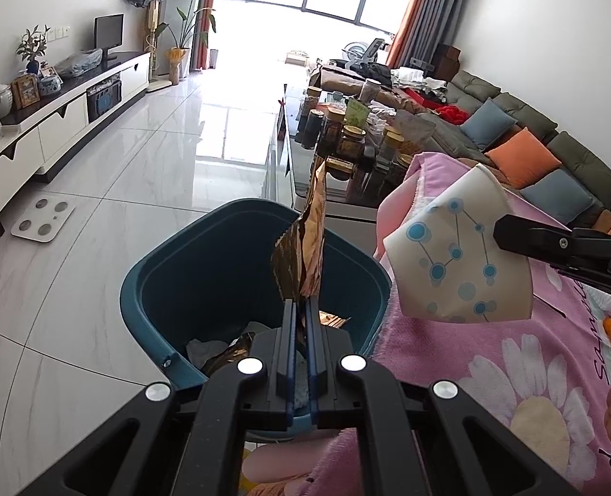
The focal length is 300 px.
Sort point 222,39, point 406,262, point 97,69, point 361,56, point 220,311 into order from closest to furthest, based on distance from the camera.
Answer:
point 406,262
point 220,311
point 97,69
point 361,56
point 222,39

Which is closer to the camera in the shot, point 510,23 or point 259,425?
point 259,425

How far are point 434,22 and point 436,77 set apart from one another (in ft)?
2.362

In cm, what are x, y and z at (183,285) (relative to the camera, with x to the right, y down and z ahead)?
(-11.2, 3.6, 25.8)

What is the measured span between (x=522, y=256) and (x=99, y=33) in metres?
2.463

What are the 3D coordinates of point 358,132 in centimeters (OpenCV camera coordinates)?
(18.0, -38.8, 94.4)

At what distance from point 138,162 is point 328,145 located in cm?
102.1

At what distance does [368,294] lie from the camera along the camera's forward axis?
0.869 feet

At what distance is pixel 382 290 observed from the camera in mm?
252

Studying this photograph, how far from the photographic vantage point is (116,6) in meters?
1.378

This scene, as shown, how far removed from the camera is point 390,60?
280.6 centimetres

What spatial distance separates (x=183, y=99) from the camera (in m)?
2.102

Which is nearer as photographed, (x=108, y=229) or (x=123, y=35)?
(x=108, y=229)

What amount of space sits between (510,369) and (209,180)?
1.433 meters

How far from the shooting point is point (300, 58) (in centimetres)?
363.6

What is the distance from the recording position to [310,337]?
9.6 cm

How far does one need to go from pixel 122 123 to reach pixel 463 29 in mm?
3566

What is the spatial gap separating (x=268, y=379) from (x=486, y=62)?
327.0 centimetres

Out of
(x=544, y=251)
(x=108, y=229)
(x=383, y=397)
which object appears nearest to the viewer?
(x=383, y=397)

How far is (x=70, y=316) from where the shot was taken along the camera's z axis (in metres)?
0.691

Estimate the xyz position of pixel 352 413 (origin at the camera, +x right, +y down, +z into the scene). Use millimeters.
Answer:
(12, 43, 68)

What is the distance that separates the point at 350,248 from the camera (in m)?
0.276

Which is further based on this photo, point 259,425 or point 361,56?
point 361,56
